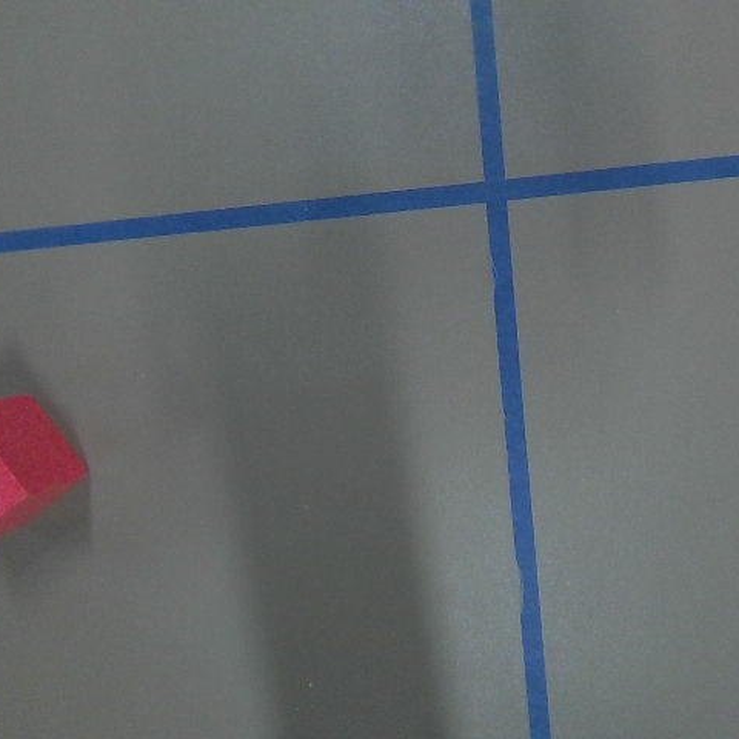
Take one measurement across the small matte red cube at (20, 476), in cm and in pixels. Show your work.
Actual span ≈ 6.2 cm
Edges: (20, 396), (20, 525)
Span in pixels = 525 - 396 = 129 px
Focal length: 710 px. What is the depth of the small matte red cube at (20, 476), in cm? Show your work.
Depth = focal length * actual span / span in pixels = 710 * 6.2 / 129 = 34.1 cm
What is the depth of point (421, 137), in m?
0.34
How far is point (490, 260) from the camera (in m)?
0.34
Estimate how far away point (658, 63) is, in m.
0.33
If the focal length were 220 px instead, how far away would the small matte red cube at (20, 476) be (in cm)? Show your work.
Depth = focal length * actual span / span in pixels = 220 * 6.2 / 129 = 10.6 cm
